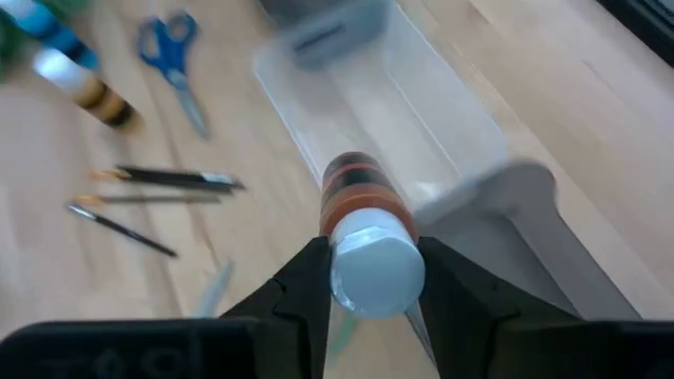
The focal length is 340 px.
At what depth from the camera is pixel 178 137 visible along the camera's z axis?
1.227 feet

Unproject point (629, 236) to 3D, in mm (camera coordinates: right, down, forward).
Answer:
(245, 39, 284)

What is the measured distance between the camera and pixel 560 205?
0.301m

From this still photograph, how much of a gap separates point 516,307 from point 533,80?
1.187 feet

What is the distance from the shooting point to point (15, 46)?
0.426 meters

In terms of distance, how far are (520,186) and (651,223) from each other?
146mm

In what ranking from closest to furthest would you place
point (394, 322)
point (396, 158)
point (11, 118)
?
point (394, 322)
point (396, 158)
point (11, 118)

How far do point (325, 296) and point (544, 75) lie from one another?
37.2 cm

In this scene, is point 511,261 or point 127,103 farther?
point 127,103

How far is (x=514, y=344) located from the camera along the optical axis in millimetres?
54

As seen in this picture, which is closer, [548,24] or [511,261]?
[511,261]

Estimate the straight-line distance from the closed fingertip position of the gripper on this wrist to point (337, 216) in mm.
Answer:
15

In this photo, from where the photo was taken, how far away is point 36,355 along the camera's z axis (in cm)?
3.5

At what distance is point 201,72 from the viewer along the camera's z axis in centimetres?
40.2

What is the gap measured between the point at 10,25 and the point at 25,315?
34.5 cm

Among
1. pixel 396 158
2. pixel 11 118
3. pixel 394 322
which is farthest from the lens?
pixel 11 118

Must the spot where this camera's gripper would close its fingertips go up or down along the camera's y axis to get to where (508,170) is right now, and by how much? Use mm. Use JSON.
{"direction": "up", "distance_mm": 33}

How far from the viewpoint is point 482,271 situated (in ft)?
0.256

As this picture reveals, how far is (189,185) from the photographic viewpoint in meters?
0.348

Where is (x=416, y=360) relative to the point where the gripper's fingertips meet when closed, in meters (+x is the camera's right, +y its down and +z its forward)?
(0.051, 0.118, 0.161)

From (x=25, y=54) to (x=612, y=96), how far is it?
27.26 inches

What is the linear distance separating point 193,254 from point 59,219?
16.1cm

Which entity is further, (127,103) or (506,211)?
(127,103)

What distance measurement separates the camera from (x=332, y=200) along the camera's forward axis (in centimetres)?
11.9

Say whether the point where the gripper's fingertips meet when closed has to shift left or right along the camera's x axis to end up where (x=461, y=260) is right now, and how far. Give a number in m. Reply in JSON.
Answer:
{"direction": "right", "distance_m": 0.020}

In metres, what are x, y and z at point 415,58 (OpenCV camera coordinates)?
(0.085, -0.147, 0.377)

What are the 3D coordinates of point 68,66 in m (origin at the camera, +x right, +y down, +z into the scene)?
(-0.243, -0.111, 0.301)
